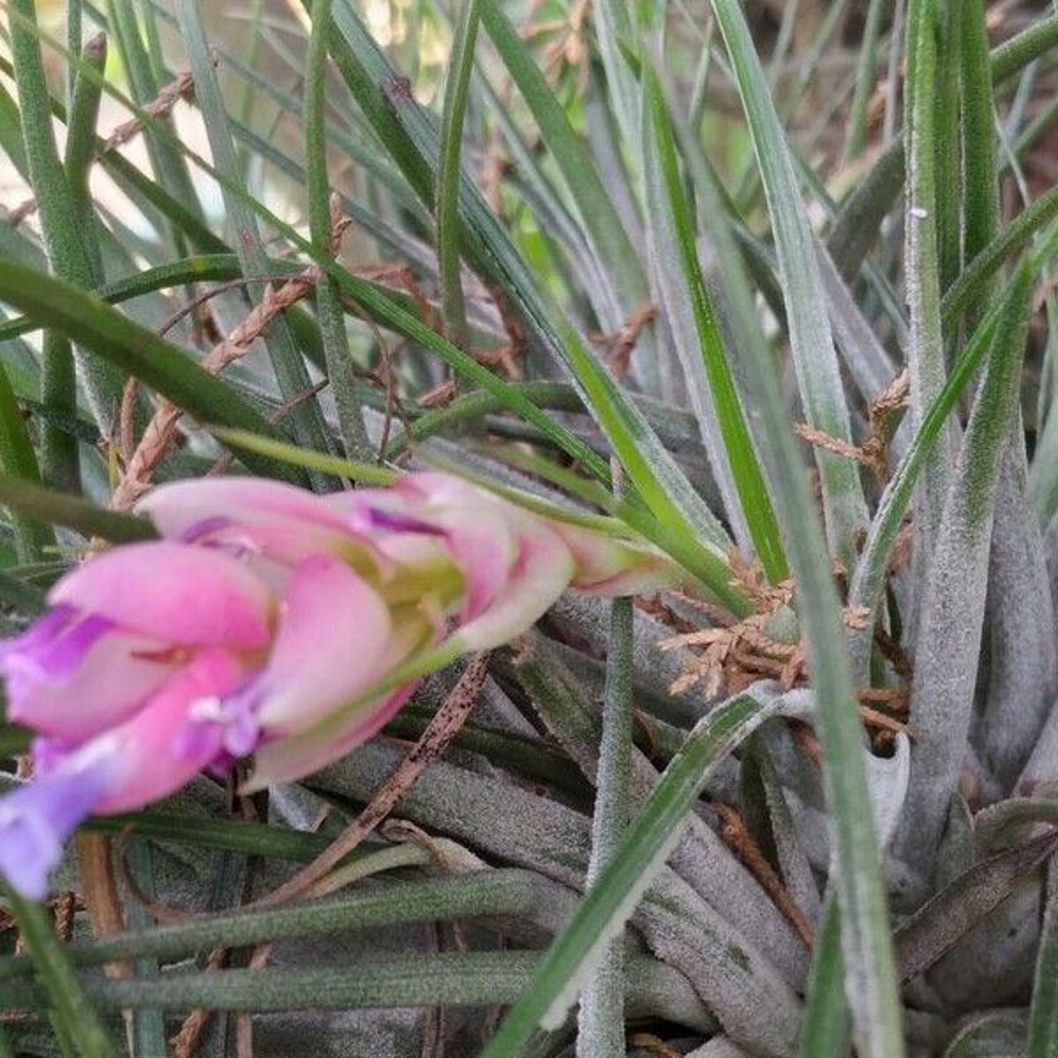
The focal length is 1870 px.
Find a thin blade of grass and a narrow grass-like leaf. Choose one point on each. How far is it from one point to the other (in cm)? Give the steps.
Thin blade of grass: at (706, 337), depth: about 23.1 cm
Narrow grass-like leaf: at (827, 676), depth: about 15.9 cm
Gap across the image: about 3.6 cm
Depth gap = 23.1 - 15.9 = 7.2 cm
Distance = sqrt(gap across the image^2 + depth gap^2) = sqrt(3.6^2 + 7.2^2) = 8.0 cm
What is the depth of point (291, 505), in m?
0.176
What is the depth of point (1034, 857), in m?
0.223
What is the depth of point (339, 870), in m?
0.210
